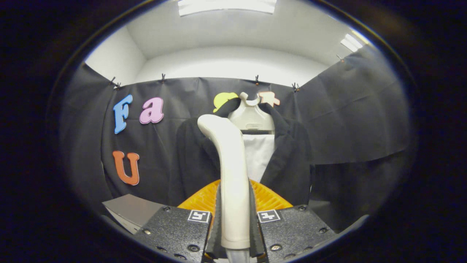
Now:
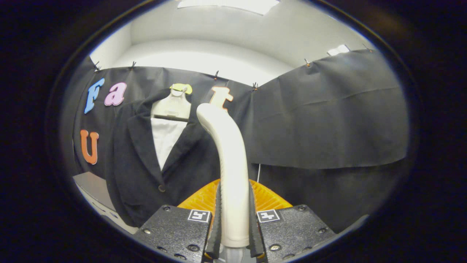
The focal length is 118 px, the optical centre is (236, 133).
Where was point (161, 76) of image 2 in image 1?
[200, 86]
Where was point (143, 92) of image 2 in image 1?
[185, 105]
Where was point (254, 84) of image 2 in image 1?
[294, 85]
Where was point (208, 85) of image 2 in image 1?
[253, 91]
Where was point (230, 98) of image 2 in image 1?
[277, 101]
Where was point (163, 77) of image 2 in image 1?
[204, 88]
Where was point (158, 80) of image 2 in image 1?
[198, 91]
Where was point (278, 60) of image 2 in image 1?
[303, 57]
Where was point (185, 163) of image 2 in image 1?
[283, 180]
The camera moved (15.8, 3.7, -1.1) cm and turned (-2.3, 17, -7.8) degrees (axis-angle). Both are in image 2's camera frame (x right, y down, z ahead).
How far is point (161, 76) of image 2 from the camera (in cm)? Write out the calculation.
Same point in image 1: (200, 86)
Lens distortion: too large to triangulate
Depth by eye ≈ 65.3 cm
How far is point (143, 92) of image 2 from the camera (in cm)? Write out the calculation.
Same point in image 1: (185, 105)
Lens distortion: too large to triangulate
Depth by eye ≈ 58.2 cm
